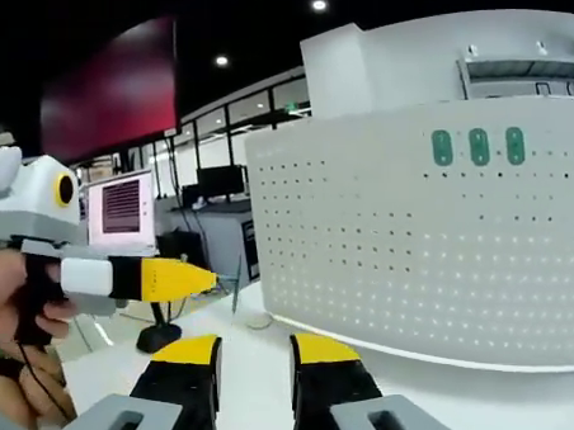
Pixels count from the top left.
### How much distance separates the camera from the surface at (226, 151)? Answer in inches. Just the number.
188.0

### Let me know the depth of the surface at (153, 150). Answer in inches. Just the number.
216.0

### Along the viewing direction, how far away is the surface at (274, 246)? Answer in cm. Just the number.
49.9

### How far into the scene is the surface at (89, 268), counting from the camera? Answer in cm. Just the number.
11.8

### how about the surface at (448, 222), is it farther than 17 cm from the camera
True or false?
True

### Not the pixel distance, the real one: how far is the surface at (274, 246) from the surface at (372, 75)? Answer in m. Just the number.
2.605

